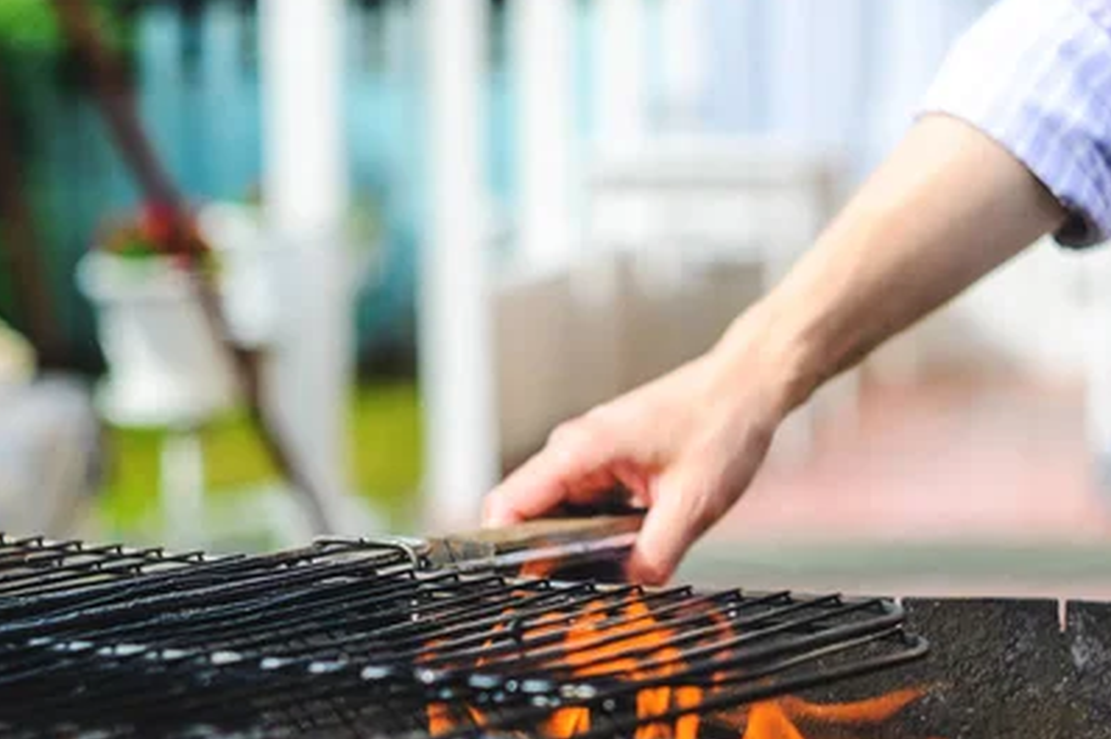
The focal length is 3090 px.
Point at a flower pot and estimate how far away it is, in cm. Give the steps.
Location: (154, 344)
Edge pixels: (110, 255), (196, 422)
Span in pixels = √((196 − 110)² + (422 − 255)²) = 188 px
Physical span ≈ 28.0 cm
Distance from the camera = focal length × physical span ÷ span in pixels = 3090 × 28.0 ÷ 188 = 460.2 cm
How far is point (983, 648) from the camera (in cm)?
194.7
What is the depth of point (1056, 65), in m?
1.965
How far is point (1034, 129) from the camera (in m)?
1.966
